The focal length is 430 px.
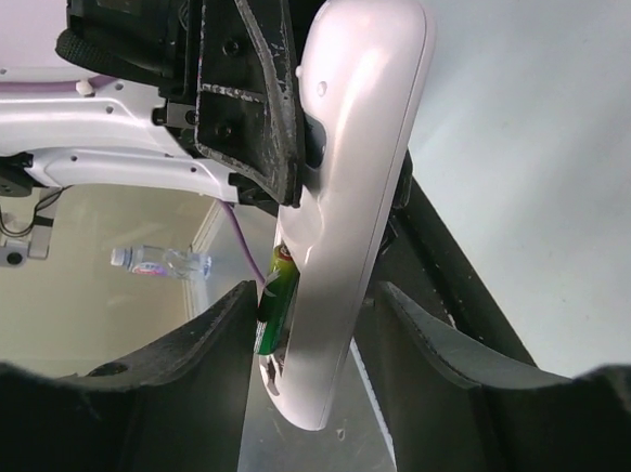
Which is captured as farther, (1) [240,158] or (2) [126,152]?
(2) [126,152]

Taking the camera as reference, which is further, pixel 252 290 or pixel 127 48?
pixel 127 48

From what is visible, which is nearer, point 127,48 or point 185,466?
point 185,466

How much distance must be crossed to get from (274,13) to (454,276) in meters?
0.31

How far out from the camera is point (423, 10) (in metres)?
0.09

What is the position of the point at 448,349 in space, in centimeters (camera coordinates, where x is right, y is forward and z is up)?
(2.7, 8.5, -2.3)

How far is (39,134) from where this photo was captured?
1.075 ft

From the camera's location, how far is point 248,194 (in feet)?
1.36

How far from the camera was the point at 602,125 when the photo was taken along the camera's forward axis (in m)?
0.29

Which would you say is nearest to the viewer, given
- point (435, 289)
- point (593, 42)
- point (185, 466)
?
point (185, 466)

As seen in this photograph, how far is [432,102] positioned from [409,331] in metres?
0.38

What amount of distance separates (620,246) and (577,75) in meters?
0.13

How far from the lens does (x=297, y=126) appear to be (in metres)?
0.11

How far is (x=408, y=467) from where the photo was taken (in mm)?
97

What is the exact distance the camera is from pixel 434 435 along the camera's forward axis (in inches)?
2.91

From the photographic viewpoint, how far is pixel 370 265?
0.394 feet

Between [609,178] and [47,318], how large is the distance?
1242 mm

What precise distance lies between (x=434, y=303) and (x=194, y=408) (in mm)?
337

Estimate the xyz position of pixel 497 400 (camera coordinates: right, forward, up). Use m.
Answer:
(0.021, 0.047, -0.019)

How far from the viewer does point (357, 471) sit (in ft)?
1.39

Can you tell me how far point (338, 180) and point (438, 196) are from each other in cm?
32.0

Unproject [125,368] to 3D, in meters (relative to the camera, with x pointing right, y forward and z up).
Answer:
(-0.033, 0.074, -0.023)

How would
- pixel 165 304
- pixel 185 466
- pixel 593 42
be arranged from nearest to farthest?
pixel 185 466
pixel 593 42
pixel 165 304
